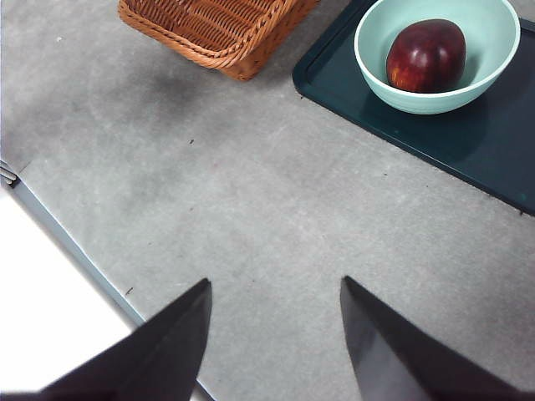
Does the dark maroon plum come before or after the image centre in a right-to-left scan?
before
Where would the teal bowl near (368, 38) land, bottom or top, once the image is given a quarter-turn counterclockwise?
top
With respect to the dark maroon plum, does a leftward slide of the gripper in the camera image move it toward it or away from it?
away from it
